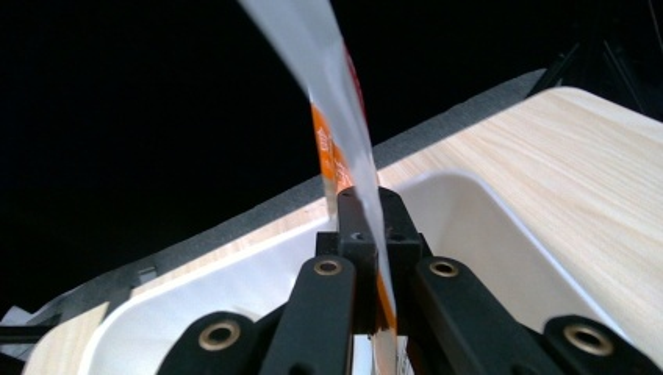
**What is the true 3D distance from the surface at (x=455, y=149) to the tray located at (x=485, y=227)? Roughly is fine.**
It's about 6 in.

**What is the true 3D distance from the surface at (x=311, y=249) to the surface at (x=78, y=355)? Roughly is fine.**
It's about 10 in.

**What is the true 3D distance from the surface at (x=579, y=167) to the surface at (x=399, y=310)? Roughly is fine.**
It's about 11 in.

